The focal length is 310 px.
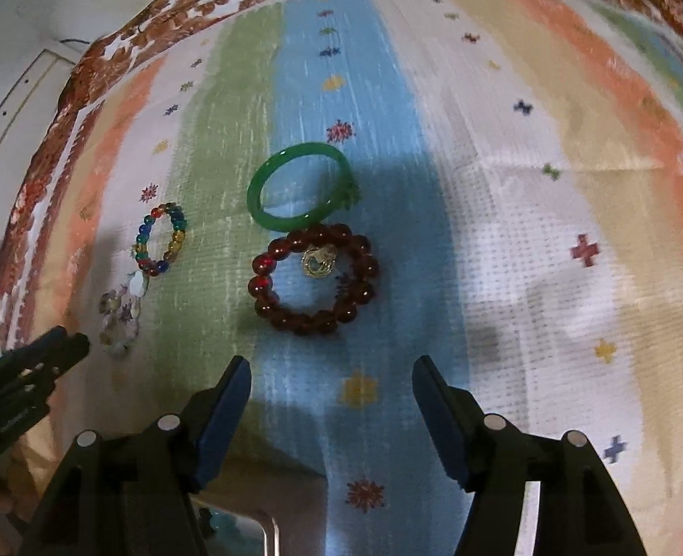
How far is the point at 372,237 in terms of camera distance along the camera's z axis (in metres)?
0.177

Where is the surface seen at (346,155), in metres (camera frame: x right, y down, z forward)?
(0.004, -0.085, 0.200)

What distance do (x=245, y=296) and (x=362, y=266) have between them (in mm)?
76

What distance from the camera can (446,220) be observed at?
0.553 feet

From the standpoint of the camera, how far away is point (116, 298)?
21.9 cm

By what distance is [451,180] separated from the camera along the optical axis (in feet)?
0.575

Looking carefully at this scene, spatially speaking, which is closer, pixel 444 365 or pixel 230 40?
pixel 444 365

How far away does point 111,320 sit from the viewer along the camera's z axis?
0.213 metres

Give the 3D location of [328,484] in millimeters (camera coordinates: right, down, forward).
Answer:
(-6, 114, 141)

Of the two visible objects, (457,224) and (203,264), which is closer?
(457,224)

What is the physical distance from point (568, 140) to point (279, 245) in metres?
0.223

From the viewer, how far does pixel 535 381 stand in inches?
5.04

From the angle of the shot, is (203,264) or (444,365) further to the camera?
(203,264)

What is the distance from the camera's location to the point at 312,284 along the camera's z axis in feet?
0.584

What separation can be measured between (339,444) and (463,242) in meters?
0.130

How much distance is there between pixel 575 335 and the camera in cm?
12.9

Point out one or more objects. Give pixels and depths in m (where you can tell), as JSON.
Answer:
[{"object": "small gold trinket", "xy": [315, 262], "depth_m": 0.181}, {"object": "green bangle", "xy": [301, 192]}]

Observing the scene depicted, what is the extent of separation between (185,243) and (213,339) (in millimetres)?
83
